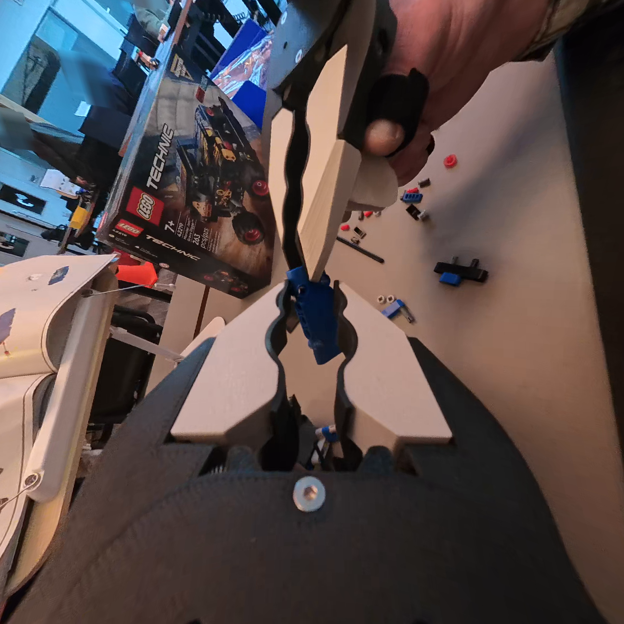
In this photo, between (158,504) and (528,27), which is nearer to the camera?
(158,504)

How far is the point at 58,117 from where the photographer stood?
4.45m

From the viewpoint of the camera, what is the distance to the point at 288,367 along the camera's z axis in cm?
30.9

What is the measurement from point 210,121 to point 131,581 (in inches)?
17.12

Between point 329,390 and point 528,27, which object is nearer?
point 528,27

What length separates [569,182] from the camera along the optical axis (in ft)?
0.60

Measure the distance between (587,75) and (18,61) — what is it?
24.679 ft

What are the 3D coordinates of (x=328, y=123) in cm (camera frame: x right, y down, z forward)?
(0.7, -8.5, 11.8)

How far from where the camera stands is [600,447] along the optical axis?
14.2 centimetres

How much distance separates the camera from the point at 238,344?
90 millimetres

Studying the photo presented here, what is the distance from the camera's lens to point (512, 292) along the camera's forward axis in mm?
187

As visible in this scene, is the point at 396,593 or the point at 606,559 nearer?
the point at 396,593

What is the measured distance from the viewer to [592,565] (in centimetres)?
13.3

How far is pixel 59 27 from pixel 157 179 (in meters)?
7.42

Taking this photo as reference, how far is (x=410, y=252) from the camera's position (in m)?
0.25

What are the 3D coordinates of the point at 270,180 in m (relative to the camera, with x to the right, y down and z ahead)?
(-0.025, -0.079, 0.157)

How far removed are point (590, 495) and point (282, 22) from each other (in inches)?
12.36

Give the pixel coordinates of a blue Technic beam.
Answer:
[315, 317]
